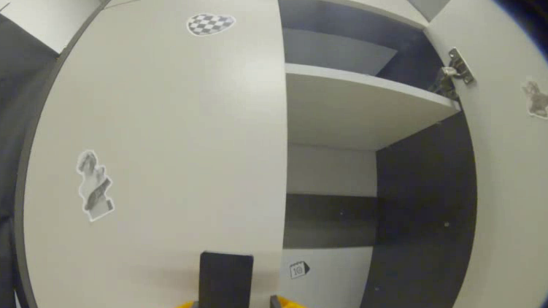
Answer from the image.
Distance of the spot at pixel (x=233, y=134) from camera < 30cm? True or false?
true
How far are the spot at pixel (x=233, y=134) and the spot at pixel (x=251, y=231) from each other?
about 80mm
